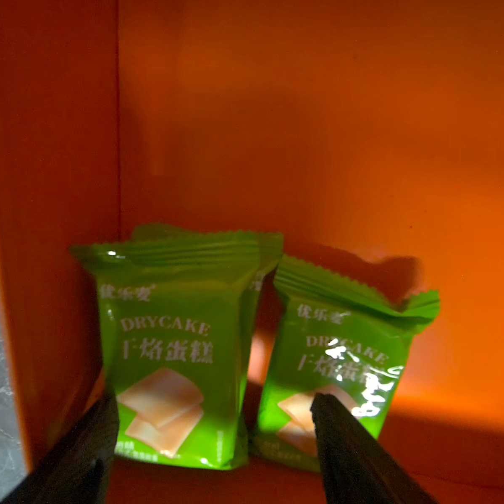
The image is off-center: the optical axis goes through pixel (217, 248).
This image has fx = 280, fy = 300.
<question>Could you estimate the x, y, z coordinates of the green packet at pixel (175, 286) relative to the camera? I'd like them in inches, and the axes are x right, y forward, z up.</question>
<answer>(-0.5, 3.3, -0.4)</answer>
